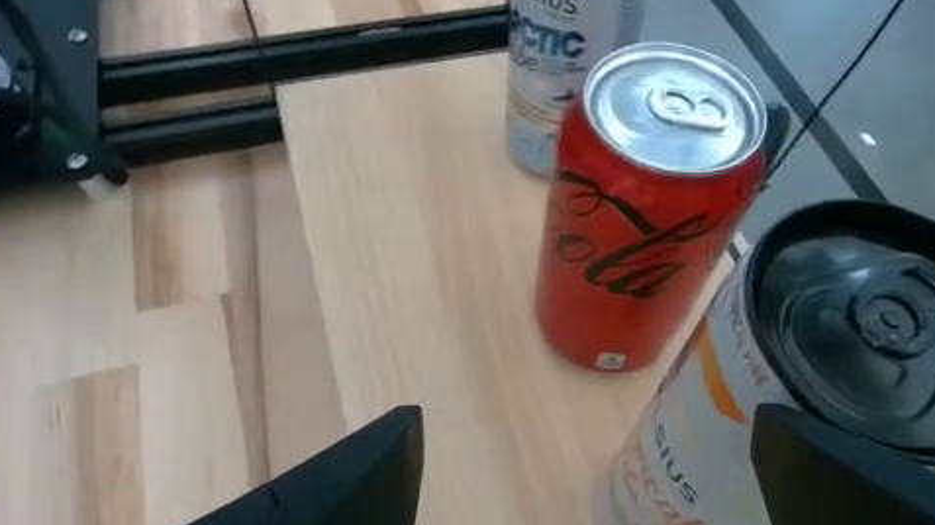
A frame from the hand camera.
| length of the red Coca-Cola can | 0.128 m. |
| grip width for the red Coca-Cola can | 0.060 m. |
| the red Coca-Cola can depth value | 0.178 m. |
